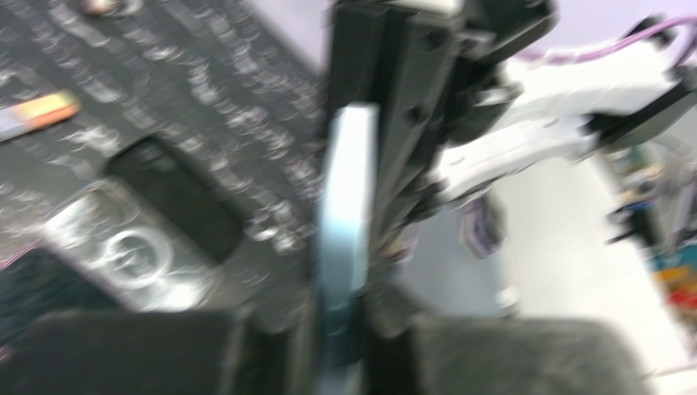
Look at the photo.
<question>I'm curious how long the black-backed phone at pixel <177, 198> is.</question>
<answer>0.15 m</answer>
